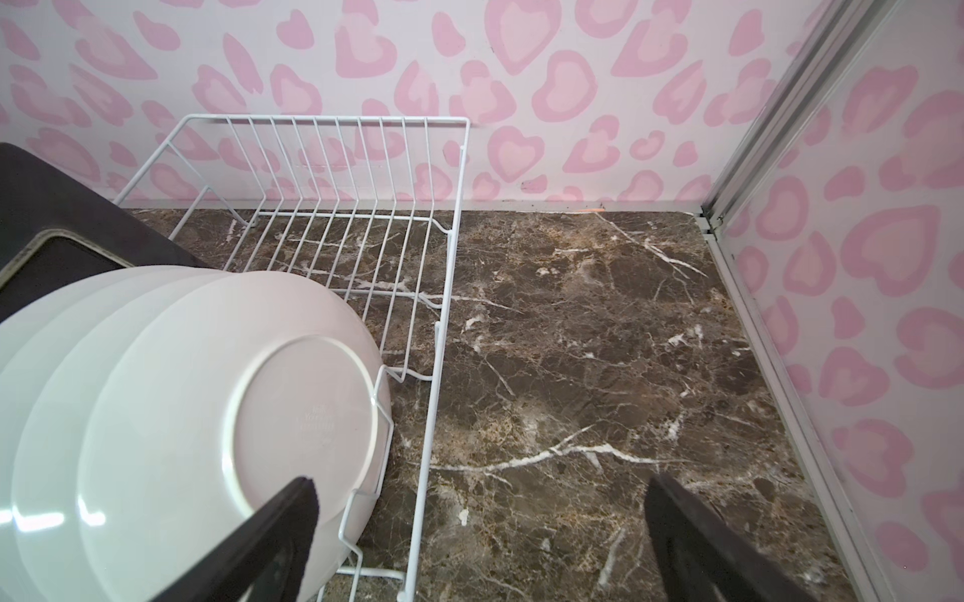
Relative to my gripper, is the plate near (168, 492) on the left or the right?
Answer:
left
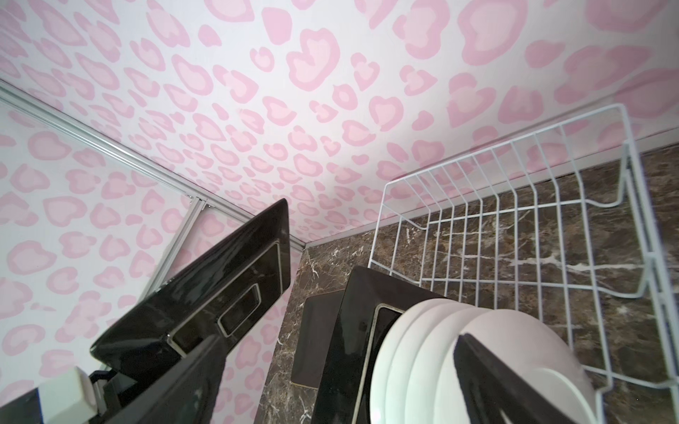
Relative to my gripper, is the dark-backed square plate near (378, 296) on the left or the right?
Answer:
right
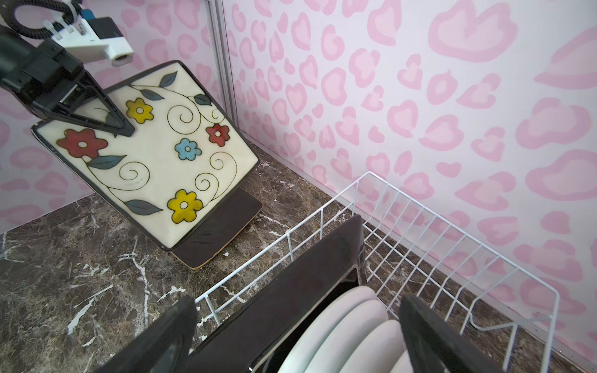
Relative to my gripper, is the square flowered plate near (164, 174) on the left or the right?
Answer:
left
